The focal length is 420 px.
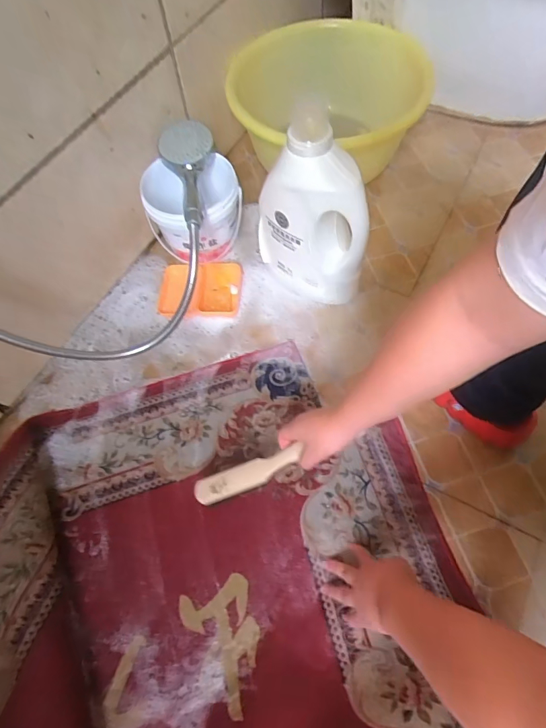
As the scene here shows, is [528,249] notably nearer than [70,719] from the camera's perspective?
Yes

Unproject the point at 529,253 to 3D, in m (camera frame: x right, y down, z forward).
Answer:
(0.158, -0.068, 0.260)

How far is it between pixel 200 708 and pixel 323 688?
0.153 meters

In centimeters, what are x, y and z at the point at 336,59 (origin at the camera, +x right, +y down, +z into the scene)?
(12.7, -60.9, 84.8)

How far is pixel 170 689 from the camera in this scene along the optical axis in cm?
51.5

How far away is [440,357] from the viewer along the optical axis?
349mm

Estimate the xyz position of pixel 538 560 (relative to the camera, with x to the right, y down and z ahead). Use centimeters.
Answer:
(35.0, 25.8, 55.6)

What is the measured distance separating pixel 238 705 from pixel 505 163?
1.028 m

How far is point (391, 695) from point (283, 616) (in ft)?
0.473

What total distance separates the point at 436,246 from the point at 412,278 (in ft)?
0.277

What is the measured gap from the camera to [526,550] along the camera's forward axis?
56.2 cm

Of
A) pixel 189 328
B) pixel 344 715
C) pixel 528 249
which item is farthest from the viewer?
pixel 189 328

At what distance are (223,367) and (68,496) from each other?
30.0 cm

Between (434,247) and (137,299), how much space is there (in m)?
0.553

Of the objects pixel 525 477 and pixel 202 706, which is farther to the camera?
pixel 525 477

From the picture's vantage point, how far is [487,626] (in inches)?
12.09

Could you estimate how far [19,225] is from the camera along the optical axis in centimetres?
57.7

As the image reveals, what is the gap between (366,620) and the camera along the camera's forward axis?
1.560 feet

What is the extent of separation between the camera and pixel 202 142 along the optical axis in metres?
0.697

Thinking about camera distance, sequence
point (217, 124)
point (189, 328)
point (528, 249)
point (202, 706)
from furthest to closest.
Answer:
point (217, 124)
point (189, 328)
point (202, 706)
point (528, 249)

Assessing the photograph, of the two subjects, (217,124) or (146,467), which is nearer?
(146,467)

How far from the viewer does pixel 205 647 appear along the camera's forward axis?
0.536 m

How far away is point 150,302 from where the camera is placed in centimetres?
76.6
